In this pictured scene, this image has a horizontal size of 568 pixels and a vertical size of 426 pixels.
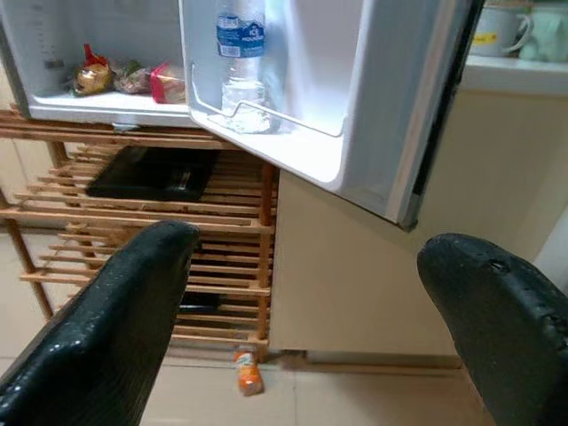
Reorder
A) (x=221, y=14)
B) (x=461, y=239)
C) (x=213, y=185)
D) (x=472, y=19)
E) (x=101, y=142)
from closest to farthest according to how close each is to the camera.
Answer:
(x=461, y=239) < (x=472, y=19) < (x=221, y=14) < (x=101, y=142) < (x=213, y=185)

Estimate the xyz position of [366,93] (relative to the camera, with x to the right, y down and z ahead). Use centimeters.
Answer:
(7.1, -9.9, 30.5)

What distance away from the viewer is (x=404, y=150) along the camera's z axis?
0.337 metres

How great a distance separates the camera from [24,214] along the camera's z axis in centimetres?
76.1

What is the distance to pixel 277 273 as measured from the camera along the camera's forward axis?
771 mm

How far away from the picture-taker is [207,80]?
51.3cm

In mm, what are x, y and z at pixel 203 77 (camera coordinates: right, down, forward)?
(-114, -188, 510)

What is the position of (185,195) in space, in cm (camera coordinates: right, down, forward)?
(-21.7, -3.0, 78.7)

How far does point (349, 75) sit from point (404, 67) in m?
0.061

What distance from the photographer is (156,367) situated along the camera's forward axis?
7.8 centimetres

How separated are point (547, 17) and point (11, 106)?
3.295ft

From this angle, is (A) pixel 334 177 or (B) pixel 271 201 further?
(B) pixel 271 201

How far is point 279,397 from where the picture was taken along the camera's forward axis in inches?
34.57

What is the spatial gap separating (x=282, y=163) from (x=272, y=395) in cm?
70.4

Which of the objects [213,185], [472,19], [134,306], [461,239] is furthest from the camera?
[213,185]

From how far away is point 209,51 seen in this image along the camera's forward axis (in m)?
0.499

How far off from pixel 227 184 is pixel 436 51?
612 mm

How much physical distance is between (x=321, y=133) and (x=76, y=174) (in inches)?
29.61

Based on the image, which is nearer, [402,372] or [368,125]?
[368,125]

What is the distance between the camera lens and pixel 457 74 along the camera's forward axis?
30.5cm

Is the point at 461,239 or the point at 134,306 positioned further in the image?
the point at 461,239

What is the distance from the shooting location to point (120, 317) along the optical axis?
61 millimetres

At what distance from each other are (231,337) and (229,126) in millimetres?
685
